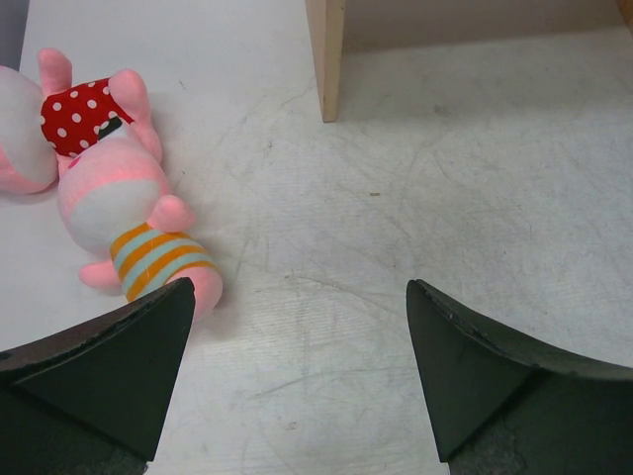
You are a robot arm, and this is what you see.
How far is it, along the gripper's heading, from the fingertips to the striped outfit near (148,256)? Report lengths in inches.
roughly 3.9 in
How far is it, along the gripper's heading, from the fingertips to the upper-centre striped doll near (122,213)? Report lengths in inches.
roughly 5.0 in
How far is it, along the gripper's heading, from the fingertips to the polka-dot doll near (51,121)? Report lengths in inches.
roughly 8.9 in
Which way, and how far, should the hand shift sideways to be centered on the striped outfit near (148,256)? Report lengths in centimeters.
left: 12.6 cm
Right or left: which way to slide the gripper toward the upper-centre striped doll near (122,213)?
left
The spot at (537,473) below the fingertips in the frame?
yes
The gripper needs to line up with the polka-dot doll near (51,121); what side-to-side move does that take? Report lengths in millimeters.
left: 241 mm
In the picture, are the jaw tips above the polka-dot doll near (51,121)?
no
